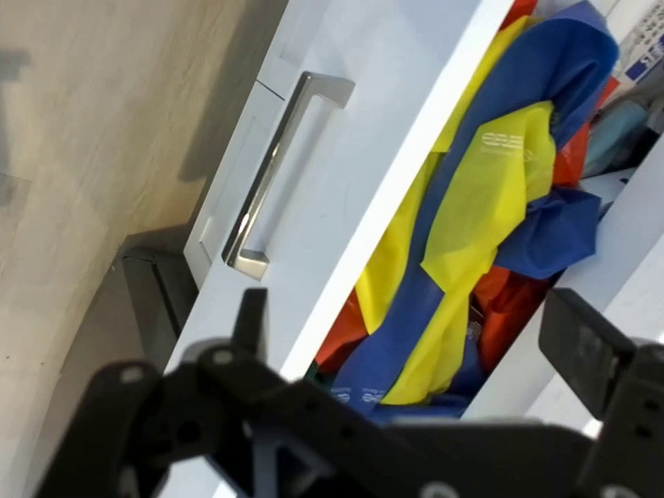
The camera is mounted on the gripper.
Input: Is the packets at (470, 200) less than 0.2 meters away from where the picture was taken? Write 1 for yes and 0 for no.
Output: 0
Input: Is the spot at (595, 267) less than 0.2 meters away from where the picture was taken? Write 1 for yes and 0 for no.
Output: 0
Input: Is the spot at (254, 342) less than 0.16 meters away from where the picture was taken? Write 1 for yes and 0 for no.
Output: 1
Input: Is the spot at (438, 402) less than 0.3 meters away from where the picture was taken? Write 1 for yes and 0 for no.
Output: 0
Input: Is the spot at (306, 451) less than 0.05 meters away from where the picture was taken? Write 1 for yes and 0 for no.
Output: 0
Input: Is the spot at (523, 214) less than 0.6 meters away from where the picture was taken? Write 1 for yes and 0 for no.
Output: 1
